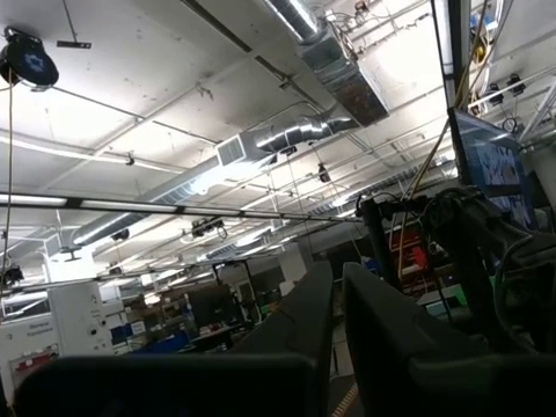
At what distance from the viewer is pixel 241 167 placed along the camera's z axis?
3.677 meters

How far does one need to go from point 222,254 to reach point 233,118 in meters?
2.190

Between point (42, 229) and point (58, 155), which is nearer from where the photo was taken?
point (58, 155)

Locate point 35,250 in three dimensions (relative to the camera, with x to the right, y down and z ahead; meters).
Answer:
(-2.808, 0.492, 4.514)

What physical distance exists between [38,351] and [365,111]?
14.728 feet

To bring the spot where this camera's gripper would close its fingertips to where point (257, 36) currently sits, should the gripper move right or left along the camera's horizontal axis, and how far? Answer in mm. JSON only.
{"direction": "left", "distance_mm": 148}

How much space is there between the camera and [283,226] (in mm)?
5126

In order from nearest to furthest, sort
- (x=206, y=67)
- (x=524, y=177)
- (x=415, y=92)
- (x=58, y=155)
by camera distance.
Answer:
1. (x=524, y=177)
2. (x=206, y=67)
3. (x=58, y=155)
4. (x=415, y=92)

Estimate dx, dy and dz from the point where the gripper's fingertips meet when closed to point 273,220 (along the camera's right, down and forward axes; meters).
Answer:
(-0.063, 0.147, 5.054)

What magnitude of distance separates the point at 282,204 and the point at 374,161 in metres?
1.409

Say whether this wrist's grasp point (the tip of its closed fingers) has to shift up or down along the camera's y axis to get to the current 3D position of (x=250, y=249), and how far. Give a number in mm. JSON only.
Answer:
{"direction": "down", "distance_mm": 532}

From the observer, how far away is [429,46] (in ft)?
9.946

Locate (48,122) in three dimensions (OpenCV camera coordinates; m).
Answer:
(-1.633, -0.615, 2.773)

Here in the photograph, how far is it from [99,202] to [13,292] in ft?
8.504

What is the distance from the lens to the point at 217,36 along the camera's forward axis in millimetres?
2411

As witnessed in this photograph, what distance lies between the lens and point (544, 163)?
14.154ft

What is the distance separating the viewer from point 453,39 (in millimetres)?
2176

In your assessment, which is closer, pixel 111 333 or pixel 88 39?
pixel 88 39

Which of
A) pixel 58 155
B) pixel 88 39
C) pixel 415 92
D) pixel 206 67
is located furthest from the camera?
pixel 415 92

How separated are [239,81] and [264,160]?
888 mm

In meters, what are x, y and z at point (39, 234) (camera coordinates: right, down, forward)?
(-2.620, 0.289, 4.293)

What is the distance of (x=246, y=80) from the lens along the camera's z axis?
3.011 meters

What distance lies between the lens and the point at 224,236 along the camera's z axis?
5189 mm

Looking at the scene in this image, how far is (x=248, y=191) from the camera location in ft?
16.383

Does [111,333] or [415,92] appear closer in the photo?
[415,92]

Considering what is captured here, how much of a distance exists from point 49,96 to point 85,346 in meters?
3.069

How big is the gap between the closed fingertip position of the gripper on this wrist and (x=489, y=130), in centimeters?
115.7
